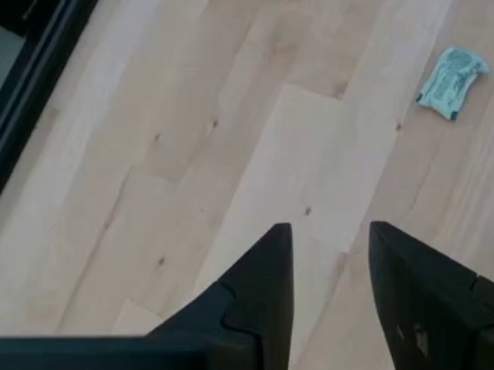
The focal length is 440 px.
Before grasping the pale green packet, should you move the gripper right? yep
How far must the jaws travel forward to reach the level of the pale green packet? 0.199 m
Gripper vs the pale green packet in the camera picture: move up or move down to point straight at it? up
